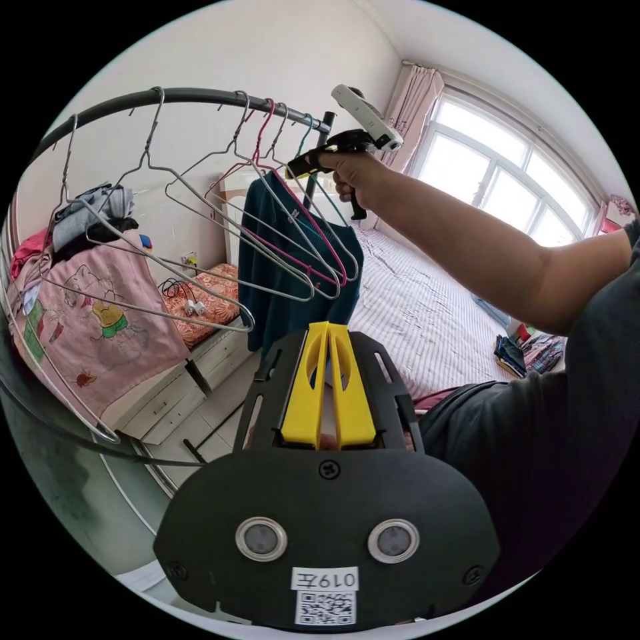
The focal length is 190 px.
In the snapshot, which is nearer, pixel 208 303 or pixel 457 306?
pixel 208 303

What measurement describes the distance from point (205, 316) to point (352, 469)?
57.71 inches

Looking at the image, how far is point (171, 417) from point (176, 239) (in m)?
1.529

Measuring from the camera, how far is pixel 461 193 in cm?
229.4

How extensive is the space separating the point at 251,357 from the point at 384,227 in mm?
3091

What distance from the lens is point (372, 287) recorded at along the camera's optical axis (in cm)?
183.3

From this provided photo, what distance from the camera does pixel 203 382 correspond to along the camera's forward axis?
1.472m

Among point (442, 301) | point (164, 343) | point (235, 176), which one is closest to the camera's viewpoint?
point (164, 343)

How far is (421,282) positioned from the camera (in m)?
2.199

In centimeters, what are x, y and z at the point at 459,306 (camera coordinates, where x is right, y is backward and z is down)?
(180.6, -207.8, -25.4)

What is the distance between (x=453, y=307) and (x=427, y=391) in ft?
4.568

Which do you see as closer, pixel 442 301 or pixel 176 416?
pixel 176 416

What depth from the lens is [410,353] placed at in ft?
4.457

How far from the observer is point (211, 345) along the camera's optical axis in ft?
4.252

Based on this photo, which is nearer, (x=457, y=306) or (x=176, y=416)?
(x=176, y=416)

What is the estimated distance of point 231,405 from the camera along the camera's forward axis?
157.8cm

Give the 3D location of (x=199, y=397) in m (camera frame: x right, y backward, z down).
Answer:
(-1.146, -1.454, 0.669)

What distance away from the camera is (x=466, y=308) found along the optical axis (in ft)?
6.914

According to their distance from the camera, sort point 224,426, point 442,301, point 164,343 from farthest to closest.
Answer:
point 442,301, point 224,426, point 164,343

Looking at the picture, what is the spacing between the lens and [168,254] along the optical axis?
120.7 cm

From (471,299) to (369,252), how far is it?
1.758m

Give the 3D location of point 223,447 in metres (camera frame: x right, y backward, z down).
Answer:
(-0.869, -1.305, 1.068)

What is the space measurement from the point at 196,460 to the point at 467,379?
2.469m
